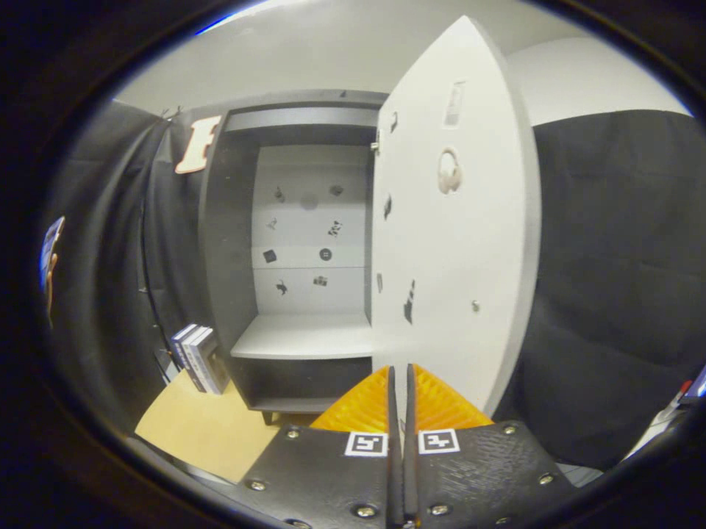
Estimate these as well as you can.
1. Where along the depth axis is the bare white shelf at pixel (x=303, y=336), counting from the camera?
around 0.584 m
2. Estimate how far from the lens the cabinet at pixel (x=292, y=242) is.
around 0.751 m
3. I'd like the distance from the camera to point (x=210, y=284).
around 0.448 m
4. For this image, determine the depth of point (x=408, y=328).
around 0.277 m
